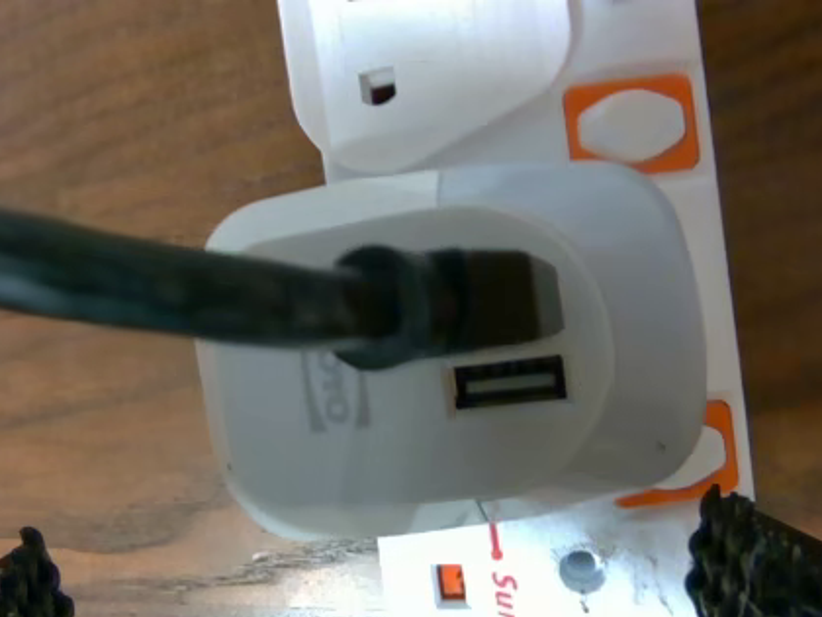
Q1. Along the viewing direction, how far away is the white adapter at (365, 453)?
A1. 82 millimetres

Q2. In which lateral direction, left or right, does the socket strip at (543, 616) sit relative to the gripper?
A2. right

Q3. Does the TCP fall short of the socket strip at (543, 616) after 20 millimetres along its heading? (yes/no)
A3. no

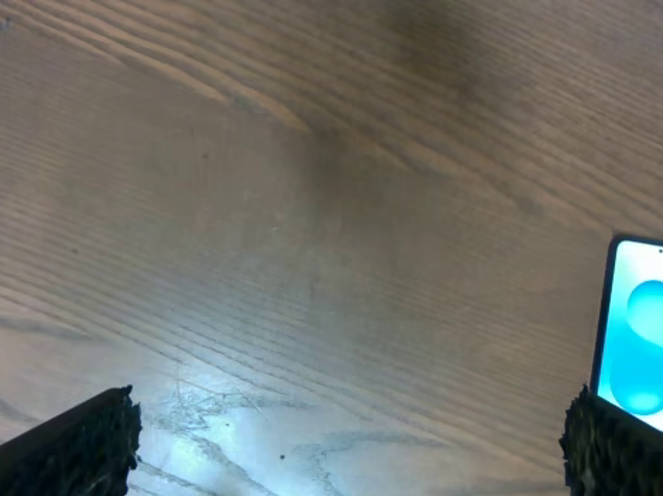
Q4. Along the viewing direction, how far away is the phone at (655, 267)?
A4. 345 millimetres

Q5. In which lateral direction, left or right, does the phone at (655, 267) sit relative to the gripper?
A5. right

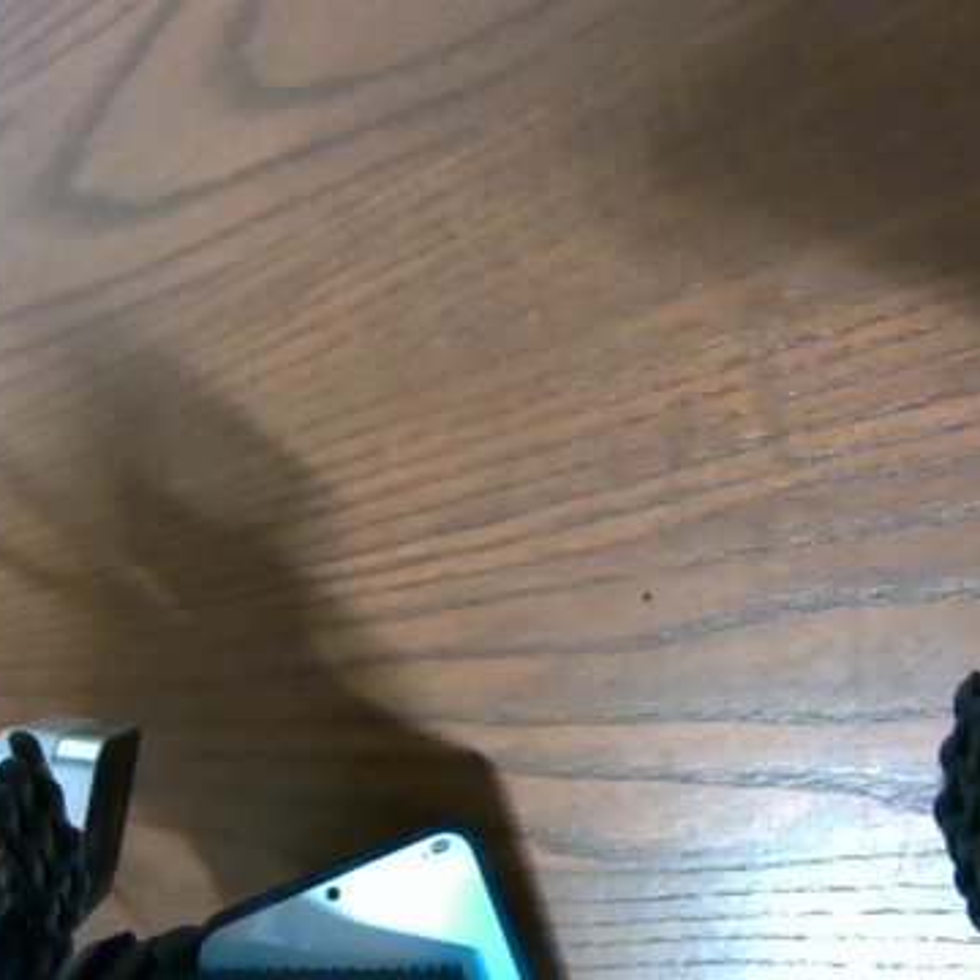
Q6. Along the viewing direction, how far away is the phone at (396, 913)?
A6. 226 millimetres

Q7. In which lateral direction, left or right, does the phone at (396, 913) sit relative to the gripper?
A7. left

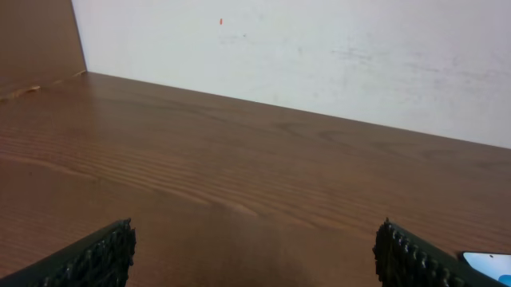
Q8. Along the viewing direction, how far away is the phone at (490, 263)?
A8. 290 millimetres

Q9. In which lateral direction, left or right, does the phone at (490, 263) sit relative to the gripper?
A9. right

